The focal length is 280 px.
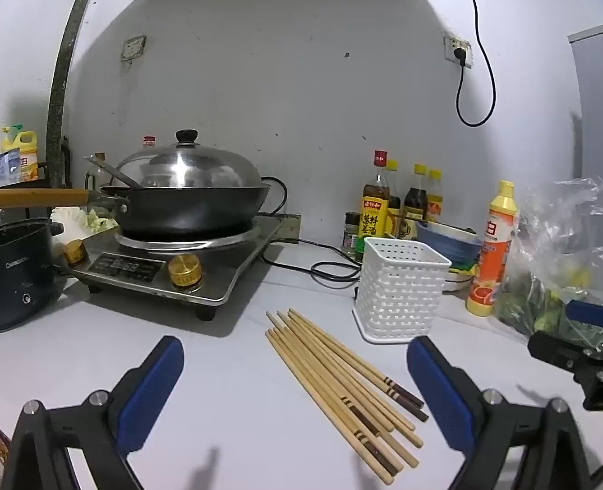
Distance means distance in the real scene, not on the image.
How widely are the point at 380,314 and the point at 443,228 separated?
286 mm

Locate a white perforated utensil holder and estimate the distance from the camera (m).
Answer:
(401,294), 0.315 m

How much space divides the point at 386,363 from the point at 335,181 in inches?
20.55

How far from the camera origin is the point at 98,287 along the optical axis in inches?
14.86

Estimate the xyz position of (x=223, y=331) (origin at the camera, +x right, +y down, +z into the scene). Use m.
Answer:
(-0.102, 0.112, 0.337)

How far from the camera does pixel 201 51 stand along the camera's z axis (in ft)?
2.07

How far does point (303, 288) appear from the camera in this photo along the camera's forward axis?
0.48 m

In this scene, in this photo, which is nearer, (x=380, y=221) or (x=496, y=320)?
(x=496, y=320)

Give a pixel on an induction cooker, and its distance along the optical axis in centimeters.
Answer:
(171, 263), 30.1 centimeters

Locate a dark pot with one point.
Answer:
(0, 267)

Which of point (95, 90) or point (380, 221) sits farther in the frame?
point (95, 90)

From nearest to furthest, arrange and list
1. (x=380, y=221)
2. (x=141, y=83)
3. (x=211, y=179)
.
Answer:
(x=211, y=179) → (x=380, y=221) → (x=141, y=83)

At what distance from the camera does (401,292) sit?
0.31 metres

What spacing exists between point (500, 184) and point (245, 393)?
48.2 cm

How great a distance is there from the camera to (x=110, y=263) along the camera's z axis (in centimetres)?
33.3

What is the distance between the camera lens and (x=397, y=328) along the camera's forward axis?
1.084 ft

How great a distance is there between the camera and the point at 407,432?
0.635ft

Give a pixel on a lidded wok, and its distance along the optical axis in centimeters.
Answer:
(185,195), 34.8 centimeters

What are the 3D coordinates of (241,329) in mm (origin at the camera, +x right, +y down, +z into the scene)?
(-79, 111, 348)

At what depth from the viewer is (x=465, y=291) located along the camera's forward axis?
51.5 centimetres

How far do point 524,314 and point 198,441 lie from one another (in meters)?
0.50
